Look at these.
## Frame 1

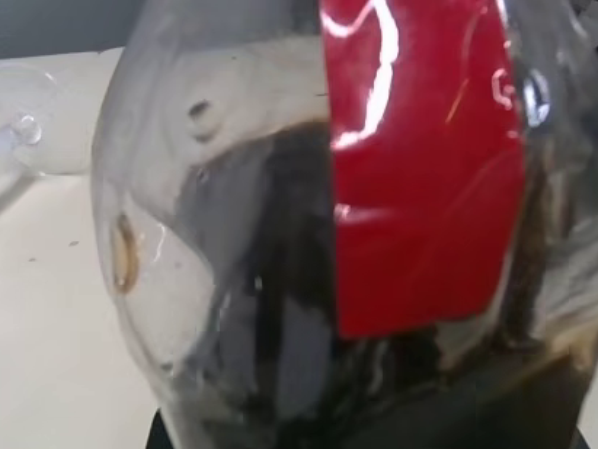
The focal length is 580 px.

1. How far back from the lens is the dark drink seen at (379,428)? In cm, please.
8.1 cm
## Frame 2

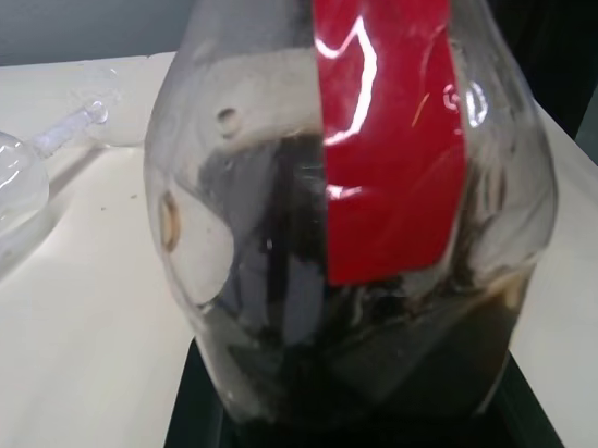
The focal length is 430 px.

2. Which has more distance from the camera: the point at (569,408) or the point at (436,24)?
the point at (569,408)
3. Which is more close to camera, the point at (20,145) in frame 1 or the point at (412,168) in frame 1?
the point at (412,168) in frame 1
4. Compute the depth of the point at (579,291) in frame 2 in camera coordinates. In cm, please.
19.3 cm
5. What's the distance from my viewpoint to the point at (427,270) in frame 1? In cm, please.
9.7 cm
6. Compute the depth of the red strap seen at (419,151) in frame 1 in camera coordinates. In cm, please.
9.0 cm
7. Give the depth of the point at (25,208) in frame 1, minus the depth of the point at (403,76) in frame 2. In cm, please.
22.6 cm
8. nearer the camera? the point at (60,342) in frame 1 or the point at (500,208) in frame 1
the point at (500,208) in frame 1
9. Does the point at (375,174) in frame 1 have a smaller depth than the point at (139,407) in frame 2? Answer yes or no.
yes
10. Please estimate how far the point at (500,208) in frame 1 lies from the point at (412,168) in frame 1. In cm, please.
1.5 cm
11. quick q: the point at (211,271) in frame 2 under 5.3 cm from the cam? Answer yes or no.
no
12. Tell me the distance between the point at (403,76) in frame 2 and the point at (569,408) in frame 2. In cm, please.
13.9 cm
